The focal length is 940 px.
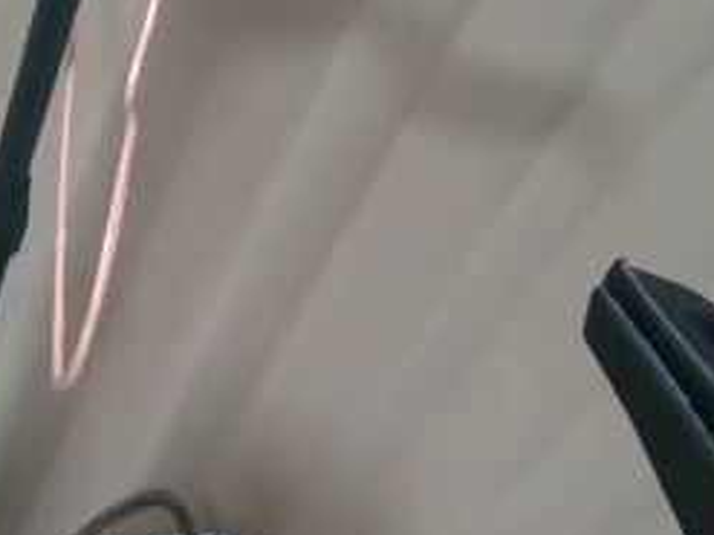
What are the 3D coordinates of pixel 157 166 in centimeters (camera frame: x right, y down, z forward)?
(-17.1, -8.6, 78.9)

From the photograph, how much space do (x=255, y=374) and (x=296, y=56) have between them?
34.3cm

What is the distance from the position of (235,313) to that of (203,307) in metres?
0.032

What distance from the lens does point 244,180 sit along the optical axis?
817mm

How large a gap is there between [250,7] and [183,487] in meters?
0.510

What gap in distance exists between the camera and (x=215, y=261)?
2.852 feet

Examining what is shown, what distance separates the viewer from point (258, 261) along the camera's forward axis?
0.875 metres

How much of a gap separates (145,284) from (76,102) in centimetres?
20.5

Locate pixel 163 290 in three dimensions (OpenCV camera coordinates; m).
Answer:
(-0.186, 0.022, 0.882)

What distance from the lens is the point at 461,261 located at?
863mm

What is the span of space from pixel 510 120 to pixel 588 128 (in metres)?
0.060

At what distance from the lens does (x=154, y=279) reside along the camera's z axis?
869mm

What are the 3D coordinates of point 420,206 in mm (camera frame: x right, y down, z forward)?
(51, -51, 838)

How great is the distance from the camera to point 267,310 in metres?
0.911

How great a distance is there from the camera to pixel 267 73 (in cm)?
75.8

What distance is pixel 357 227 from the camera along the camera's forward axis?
0.854 meters

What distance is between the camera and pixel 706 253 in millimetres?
836

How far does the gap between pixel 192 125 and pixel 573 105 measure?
0.991 ft
